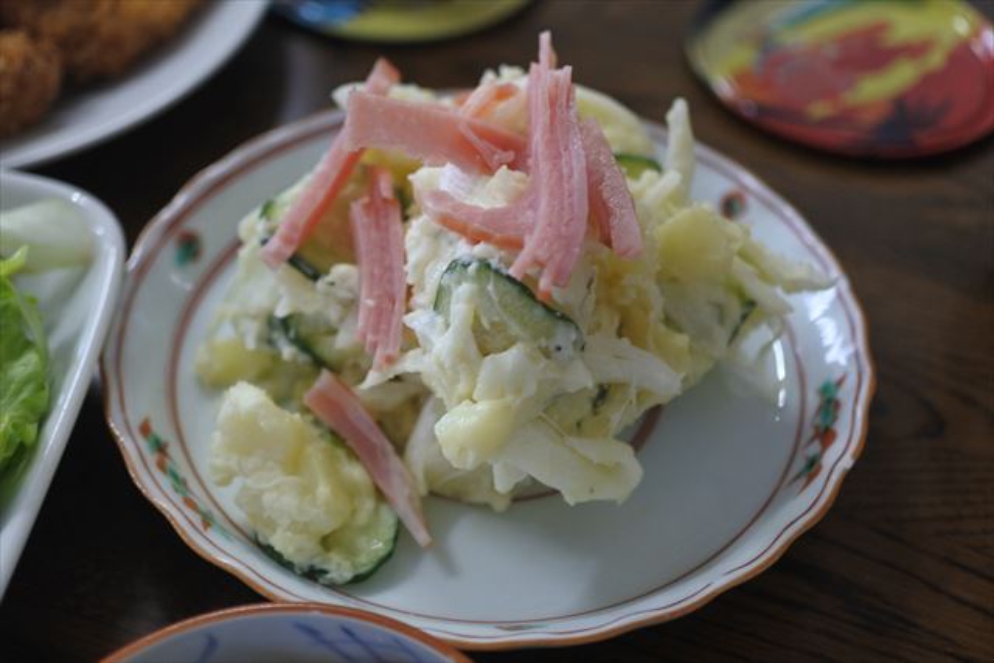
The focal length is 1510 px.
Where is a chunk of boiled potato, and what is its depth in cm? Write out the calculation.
Pixel: (698, 246)
Edge pixels: (659, 249), (741, 242)
Span in the image = sqrt((741 - 659)^2 + (249 - 242)^2) = 82 px
Real span: about 1.9 cm
Distance = focal length * real span / span in the image = 1510 * 1.9 / 82 = 35.0 cm
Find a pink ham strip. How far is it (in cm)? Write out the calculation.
Pixel: (553, 179)
Edge pixels: (547, 297), (550, 45)
Span in the image = sqrt((550 - 547)^2 + (297 - 45)^2) = 252 px
Real span: about 5.1 cm
Distance = focal length * real span / span in the image = 1510 * 5.1 / 252 = 30.6 cm
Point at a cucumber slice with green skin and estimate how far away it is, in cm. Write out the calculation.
Pixel: (508, 311)
Edge pixels: (441, 275), (581, 350)
Span in the image = sqrt((581 - 441)^2 + (350 - 275)^2) = 159 px
Real span: about 3.2 cm
Distance = focal length * real span / span in the image = 1510 * 3.2 / 159 = 30.4 cm
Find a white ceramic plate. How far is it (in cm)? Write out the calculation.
Pixel: (542, 542)
Edge pixels: (107, 381), (834, 492)
Span in the image = sqrt((834 - 107)^2 + (492 - 381)^2) = 735 px
Real span: about 16.8 cm
Distance = focal length * real span / span in the image = 1510 * 16.8 / 735 = 34.5 cm
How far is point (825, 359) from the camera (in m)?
0.368
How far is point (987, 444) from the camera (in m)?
0.371
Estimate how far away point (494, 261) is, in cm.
30.5
